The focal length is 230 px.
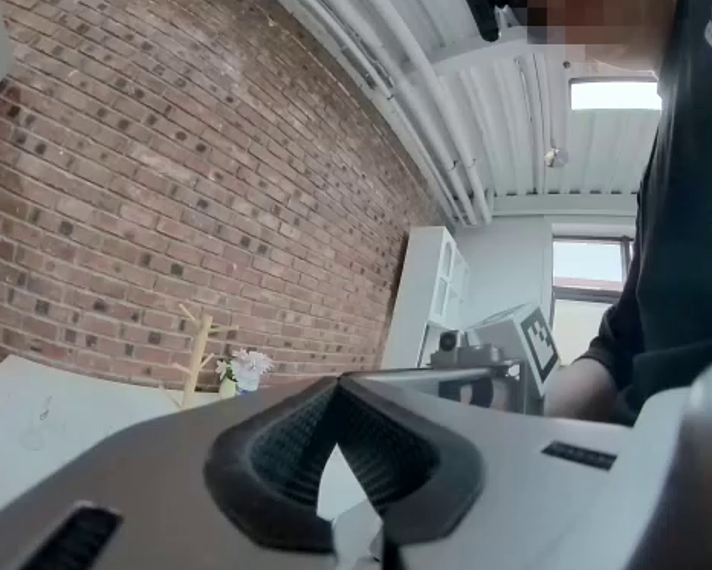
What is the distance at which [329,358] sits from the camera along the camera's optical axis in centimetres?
124.0

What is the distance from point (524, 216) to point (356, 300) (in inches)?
93.57

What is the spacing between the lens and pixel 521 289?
2.183m

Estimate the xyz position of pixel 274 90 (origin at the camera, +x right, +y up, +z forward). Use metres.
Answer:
(-0.347, 0.852, 0.779)

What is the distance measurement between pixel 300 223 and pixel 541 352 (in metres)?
0.986

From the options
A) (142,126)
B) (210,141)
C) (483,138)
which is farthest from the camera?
(483,138)

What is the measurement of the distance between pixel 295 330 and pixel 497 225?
2.566 m

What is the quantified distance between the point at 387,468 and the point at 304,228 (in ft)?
3.380

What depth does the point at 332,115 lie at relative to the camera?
106.4 centimetres

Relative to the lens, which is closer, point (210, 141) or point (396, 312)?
point (210, 141)

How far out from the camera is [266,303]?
2.977ft

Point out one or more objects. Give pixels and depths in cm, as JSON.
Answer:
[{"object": "mug tree", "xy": [202, 349], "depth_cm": 41.0}]

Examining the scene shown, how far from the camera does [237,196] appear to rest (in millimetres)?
753

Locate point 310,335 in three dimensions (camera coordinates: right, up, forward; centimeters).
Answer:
(-22.1, -25.2, 111.9)

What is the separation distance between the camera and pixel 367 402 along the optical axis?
3.47 inches

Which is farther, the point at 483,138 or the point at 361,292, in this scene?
the point at 483,138

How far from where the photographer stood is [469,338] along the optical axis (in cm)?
20.3

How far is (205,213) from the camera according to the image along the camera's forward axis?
67.1 centimetres
